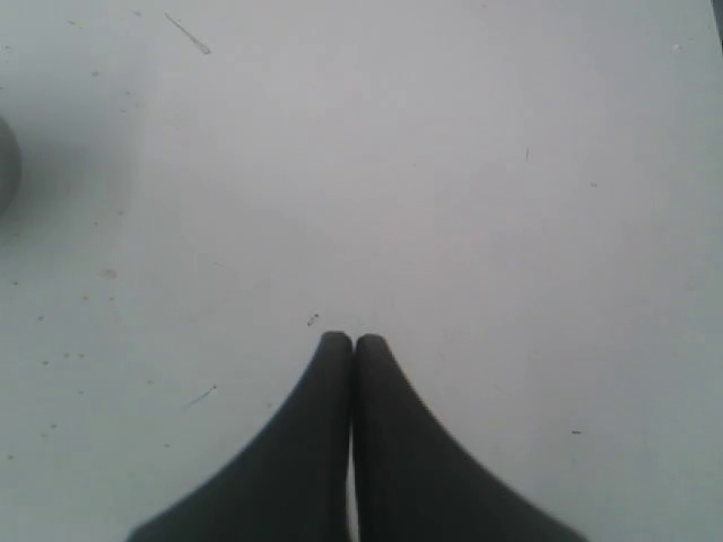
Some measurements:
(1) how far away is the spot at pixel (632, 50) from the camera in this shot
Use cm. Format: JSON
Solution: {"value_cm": 39.5}
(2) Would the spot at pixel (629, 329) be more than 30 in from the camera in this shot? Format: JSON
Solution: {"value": false}
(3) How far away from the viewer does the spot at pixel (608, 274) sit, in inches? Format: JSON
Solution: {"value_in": 12.8}
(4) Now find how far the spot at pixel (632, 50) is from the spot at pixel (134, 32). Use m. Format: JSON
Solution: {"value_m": 0.340}
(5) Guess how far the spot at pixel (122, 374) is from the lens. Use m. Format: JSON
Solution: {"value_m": 0.283}
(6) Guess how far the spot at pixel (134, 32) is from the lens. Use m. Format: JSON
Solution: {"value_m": 0.369}
